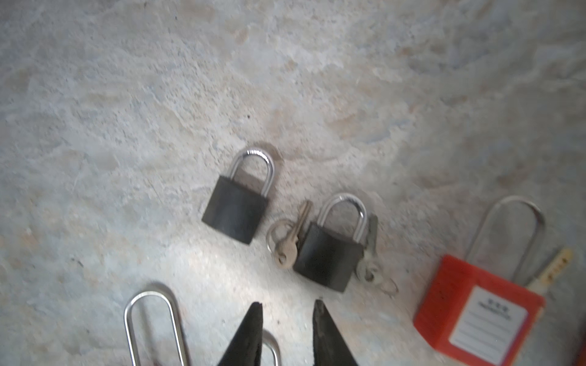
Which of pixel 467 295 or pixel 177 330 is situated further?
pixel 177 330

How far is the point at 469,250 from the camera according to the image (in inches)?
4.73

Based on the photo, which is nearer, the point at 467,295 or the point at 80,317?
the point at 467,295

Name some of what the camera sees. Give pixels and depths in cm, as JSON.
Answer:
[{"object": "bare shackle", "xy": [152, 323], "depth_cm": 13.8}, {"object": "black padlock", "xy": [330, 253], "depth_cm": 11.4}, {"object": "red padlock", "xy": [475, 313], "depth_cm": 10.3}, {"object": "table", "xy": [127, 95], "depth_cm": 13.0}]

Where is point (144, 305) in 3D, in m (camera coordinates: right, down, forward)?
(-0.092, 0.068, 0.137)

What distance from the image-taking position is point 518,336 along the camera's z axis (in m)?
0.10

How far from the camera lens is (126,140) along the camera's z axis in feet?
0.43

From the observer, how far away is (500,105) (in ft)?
0.38

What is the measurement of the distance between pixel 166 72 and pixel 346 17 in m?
0.11

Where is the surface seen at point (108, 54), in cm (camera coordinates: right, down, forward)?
(-10.9, -8.4, 12.9)

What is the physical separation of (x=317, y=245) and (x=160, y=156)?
0.11 meters

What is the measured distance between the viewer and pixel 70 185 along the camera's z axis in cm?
13.6

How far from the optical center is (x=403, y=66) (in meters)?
0.12

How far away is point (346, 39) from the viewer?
11.9 centimetres

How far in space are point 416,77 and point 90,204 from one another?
21.5 cm

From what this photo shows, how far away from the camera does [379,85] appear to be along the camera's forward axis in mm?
119

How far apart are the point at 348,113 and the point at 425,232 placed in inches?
3.14
